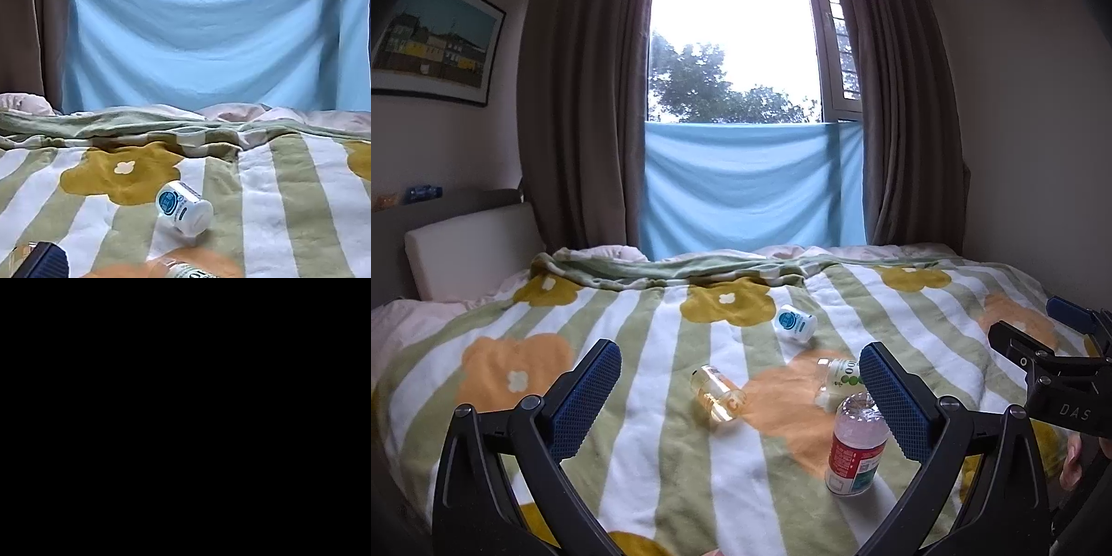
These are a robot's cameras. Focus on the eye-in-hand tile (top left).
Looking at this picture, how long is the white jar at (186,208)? 0.094 meters.
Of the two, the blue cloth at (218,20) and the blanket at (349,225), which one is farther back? The blue cloth.
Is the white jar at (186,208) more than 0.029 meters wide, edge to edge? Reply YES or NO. YES.
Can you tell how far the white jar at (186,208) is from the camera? 0.554 meters.
